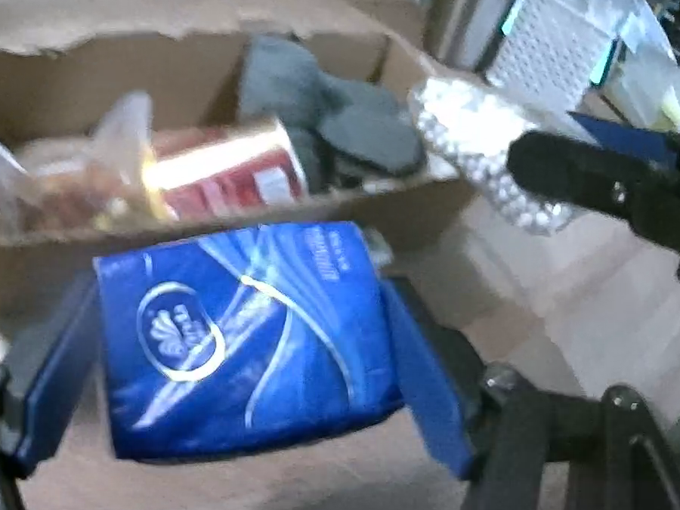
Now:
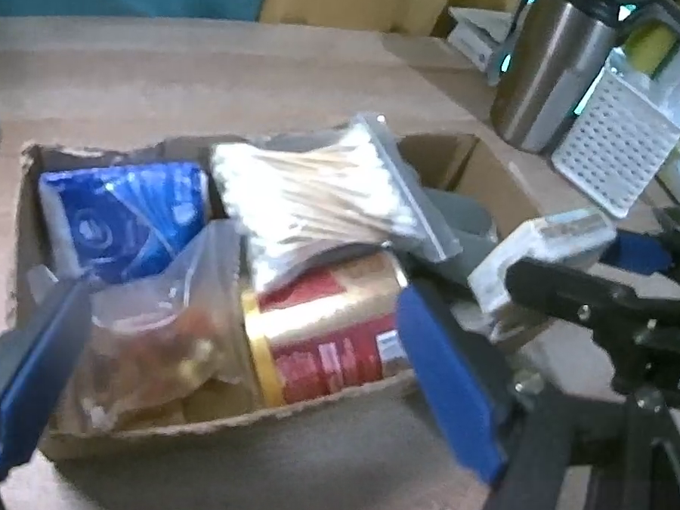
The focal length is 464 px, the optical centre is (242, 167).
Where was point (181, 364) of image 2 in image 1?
[97, 217]
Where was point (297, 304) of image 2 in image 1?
[188, 152]
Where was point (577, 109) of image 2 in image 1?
[505, 25]
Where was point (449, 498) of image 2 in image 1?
hidden
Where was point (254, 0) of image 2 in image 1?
out of view
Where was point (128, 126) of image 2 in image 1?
hidden
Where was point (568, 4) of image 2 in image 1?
out of view
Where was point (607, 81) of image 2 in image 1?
out of view
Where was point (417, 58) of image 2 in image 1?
out of view
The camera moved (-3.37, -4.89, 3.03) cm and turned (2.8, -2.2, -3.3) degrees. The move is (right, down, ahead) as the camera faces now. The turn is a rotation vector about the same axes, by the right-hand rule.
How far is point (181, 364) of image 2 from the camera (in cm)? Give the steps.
Match in image 1: (97, 217)
Lens distortion: too large to triangulate
Depth by eye ≈ 16.4 cm
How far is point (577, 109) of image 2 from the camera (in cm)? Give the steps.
Match in image 1: (505, 25)
Lens distortion: too large to triangulate
Depth by eye ≈ 34.9 cm
